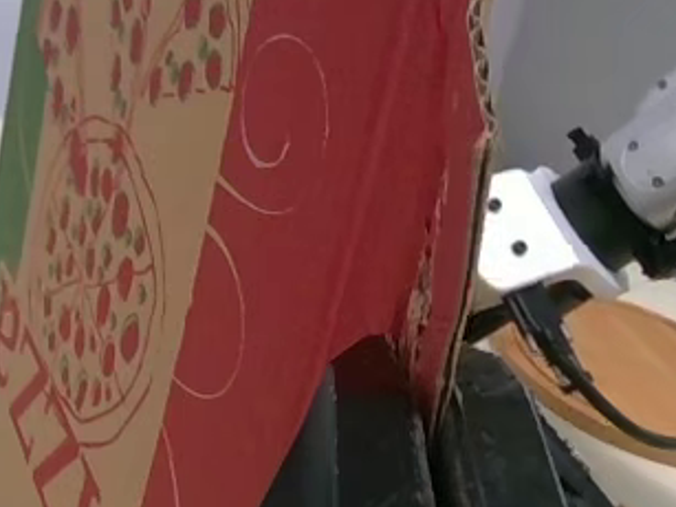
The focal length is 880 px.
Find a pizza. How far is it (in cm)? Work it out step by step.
Location: (97, 296)
Opposite edges: (95, 120), (95, 433)
Apparent size = 433 − 120 = 313 px
True size ≈ 7.0 cm
Depth = focal length × true size / apparent size = 880 × 7.0 / 313 = 19.7 cm
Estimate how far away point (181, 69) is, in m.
0.161
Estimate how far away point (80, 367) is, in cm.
20.0
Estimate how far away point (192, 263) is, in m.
0.154
